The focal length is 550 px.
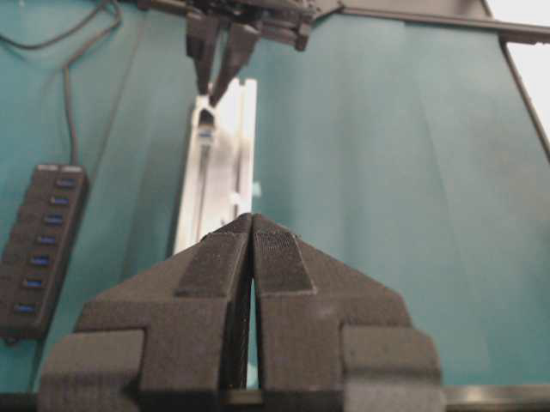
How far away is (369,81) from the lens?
64.3 cm

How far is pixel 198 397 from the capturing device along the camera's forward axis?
0.071 m

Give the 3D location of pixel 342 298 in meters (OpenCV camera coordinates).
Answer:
(0.012, 0.015, 0.086)

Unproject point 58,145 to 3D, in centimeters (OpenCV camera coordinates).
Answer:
(-20.6, -5.7, 54.4)

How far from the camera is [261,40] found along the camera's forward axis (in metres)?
0.682

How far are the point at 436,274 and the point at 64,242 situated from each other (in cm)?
31.7

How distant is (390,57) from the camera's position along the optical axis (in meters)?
0.678

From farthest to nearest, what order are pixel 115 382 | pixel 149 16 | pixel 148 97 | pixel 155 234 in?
pixel 149 16
pixel 148 97
pixel 155 234
pixel 115 382

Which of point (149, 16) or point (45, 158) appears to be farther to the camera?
point (149, 16)

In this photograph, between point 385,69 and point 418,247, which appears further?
point 385,69

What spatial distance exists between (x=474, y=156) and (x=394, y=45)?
200 mm

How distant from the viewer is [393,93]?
631 mm

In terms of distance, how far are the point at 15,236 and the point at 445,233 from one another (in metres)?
0.376

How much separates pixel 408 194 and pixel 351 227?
7.5 centimetres

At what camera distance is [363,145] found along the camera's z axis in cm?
57.0

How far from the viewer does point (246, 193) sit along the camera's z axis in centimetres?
49.2

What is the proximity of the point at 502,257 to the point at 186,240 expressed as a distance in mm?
282

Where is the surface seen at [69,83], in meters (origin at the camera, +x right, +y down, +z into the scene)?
(-0.216, -0.131, 0.600)

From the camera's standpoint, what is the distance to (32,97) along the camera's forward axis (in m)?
0.587

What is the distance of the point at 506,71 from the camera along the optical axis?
0.682 m

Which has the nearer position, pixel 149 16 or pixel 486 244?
pixel 486 244

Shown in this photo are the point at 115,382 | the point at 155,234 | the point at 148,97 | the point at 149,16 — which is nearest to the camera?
the point at 115,382

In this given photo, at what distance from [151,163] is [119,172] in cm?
3.2
